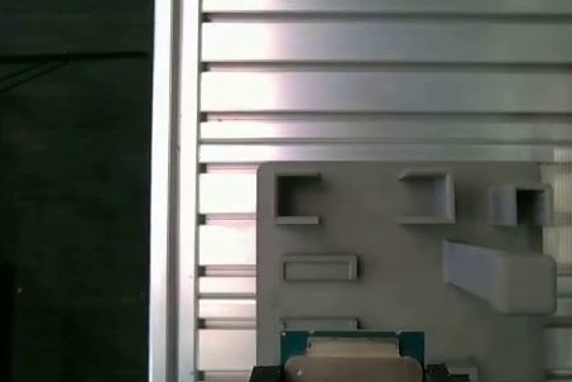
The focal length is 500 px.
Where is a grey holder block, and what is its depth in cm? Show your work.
Position in the image: (517, 283)
Endpoints: (495, 308), (503, 252)
Apparent span = √((503 − 495)² + (308 − 252)²) = 57 px
Physical span ≈ 2.8 cm
Distance from the camera = focal length × physical span ÷ apparent span = 500 × 2.8 ÷ 57 = 24.6 cm
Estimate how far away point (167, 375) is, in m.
0.381
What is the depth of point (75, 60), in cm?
116.9
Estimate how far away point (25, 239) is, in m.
1.229
